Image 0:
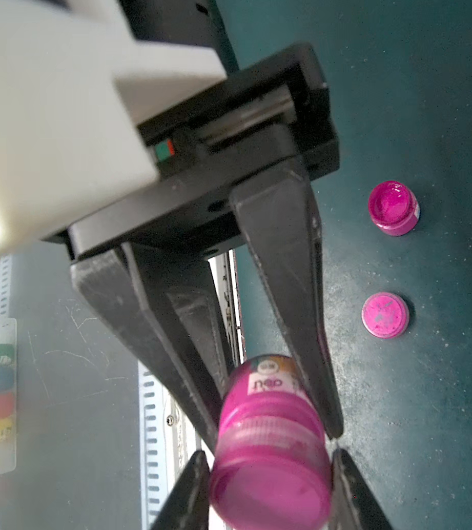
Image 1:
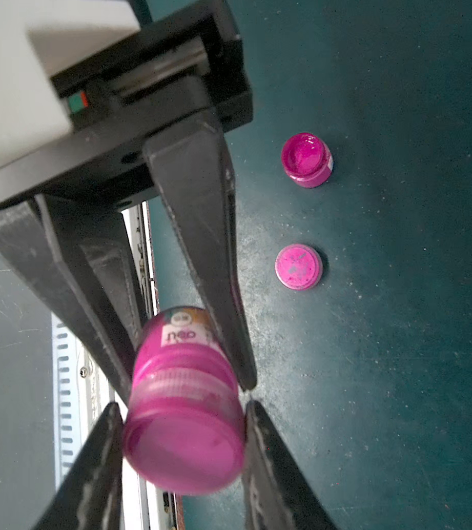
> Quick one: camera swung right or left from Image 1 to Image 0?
left
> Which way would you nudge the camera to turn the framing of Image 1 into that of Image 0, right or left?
left
